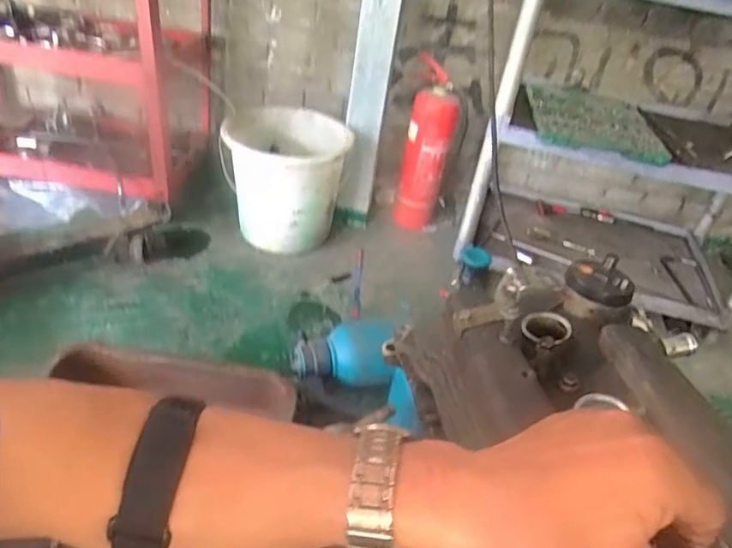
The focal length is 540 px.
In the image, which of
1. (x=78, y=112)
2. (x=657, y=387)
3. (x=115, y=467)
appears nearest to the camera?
(x=115, y=467)

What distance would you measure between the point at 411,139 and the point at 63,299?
0.975m

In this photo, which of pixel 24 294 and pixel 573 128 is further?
pixel 24 294

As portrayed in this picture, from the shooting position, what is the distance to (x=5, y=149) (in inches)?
54.55

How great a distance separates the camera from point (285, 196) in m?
1.297

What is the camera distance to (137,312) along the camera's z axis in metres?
1.291

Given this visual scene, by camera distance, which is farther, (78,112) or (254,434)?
(78,112)

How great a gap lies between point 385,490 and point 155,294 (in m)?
1.181

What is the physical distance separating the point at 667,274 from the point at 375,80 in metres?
0.889

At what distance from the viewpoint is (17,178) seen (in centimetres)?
140.7

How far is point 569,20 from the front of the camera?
1.408m

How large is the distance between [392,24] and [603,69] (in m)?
0.618

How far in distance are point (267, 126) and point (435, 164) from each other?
488mm

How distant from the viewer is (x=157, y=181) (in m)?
1.418

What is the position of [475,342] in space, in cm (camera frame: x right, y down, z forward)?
(7.9, 4.9, 39.2)

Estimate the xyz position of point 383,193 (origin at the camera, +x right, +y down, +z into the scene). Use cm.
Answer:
(5.7, -26.0, 176.1)

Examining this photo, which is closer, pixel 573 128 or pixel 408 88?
pixel 573 128

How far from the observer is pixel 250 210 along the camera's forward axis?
1346 millimetres

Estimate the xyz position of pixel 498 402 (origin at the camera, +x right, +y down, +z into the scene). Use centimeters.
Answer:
(8.7, 8.5, 35.9)

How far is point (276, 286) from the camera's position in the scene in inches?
54.09

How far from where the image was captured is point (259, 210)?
1.340 metres

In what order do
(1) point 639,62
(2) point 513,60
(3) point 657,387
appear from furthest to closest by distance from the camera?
(1) point 639,62 > (2) point 513,60 > (3) point 657,387

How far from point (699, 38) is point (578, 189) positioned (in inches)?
20.65
